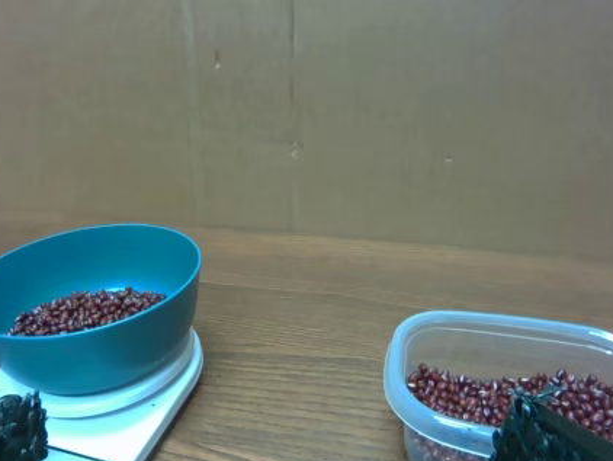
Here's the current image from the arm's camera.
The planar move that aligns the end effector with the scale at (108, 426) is 11 cm left and 17 cm down.
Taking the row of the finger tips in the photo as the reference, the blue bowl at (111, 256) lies above it.
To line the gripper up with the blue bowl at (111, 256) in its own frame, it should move 15 cm left and 11 cm down.
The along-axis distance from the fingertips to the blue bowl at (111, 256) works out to 31 cm.
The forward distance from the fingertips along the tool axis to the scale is 16 cm.
